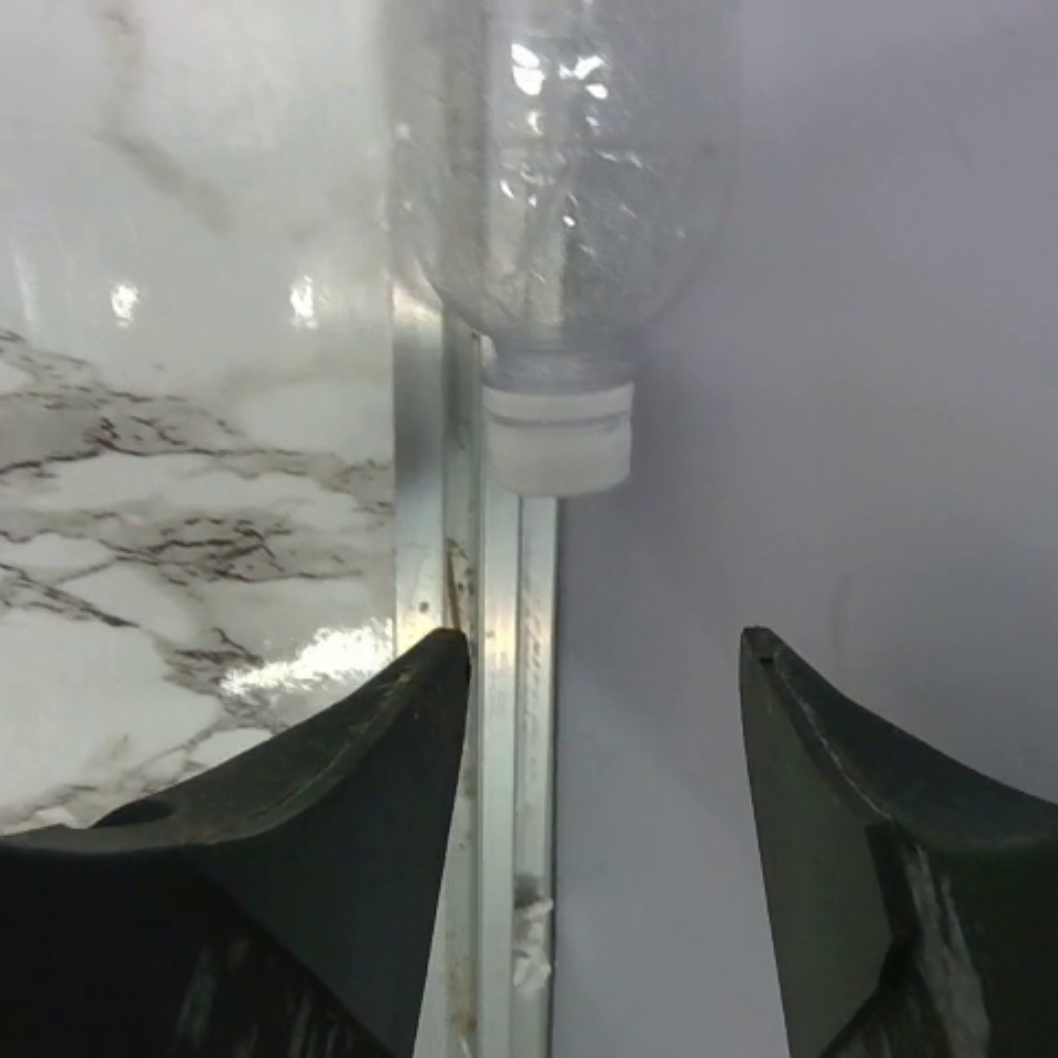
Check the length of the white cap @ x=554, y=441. Estimated 3.0 centimetres.
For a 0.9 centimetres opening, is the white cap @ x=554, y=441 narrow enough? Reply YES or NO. NO
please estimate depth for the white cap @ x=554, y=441 It's roughly 17.3 centimetres from the lens.
